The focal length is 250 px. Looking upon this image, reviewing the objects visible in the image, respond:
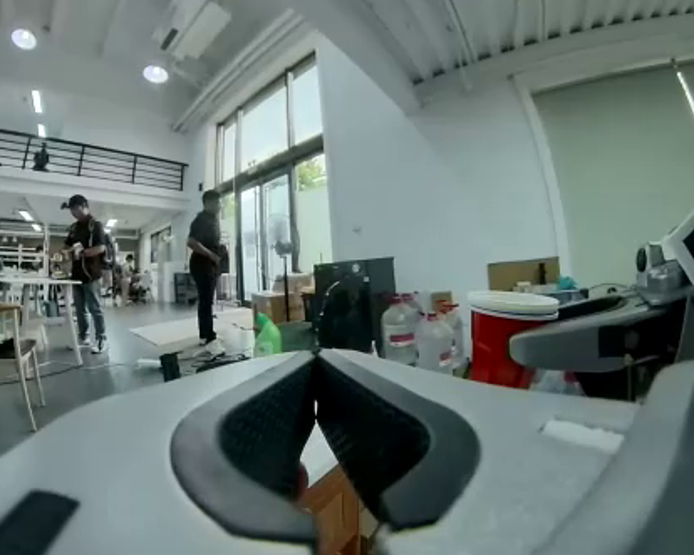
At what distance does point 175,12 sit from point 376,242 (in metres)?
4.95

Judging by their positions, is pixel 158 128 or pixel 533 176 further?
pixel 158 128

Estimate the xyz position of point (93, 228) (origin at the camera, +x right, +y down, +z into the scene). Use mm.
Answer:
(-2339, -329, 1655)

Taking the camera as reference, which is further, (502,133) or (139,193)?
(139,193)

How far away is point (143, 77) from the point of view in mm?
3433

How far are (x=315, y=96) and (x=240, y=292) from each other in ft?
12.74

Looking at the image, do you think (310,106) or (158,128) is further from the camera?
(158,128)

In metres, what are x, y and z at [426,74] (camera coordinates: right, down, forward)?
(0.870, -1.985, 1.997)

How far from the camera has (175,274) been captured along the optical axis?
5079 mm

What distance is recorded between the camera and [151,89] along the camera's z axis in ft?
12.50

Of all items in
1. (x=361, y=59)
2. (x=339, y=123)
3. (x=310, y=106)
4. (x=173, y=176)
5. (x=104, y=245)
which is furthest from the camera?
(x=173, y=176)

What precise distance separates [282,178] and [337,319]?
9.024 ft

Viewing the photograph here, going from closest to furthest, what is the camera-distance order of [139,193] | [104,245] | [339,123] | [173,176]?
[104,245] < [339,123] < [139,193] < [173,176]

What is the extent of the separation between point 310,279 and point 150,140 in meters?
5.26

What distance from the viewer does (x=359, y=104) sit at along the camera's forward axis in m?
2.60

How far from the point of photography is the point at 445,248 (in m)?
2.40

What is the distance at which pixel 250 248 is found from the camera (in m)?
4.51

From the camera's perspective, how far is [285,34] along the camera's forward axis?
2.85 metres

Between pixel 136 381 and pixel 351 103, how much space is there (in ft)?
11.80

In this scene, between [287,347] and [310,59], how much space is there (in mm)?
4382

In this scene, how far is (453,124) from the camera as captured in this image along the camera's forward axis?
2.11 metres

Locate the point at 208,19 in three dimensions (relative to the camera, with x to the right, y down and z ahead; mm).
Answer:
(-2269, -4238, 2454)

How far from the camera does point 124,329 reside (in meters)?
2.76
